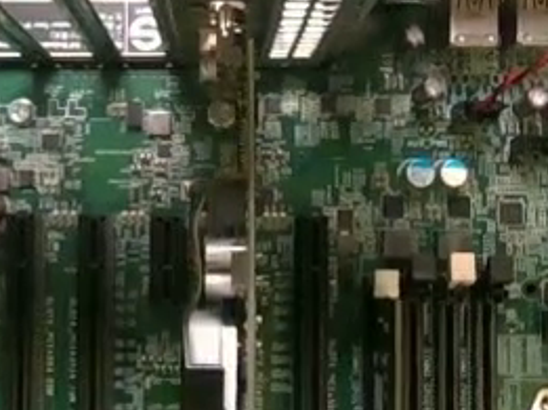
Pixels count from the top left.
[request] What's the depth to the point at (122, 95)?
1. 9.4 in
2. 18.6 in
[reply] 1.
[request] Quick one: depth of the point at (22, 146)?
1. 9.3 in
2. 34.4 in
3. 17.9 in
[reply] 1.
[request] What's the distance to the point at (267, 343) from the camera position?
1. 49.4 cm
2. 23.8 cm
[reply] 2.
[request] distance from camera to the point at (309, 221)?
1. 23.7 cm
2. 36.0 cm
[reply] 1.
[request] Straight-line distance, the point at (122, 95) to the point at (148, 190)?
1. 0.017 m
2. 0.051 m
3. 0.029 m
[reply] 3.
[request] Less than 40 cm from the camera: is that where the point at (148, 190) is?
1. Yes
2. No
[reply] 1.
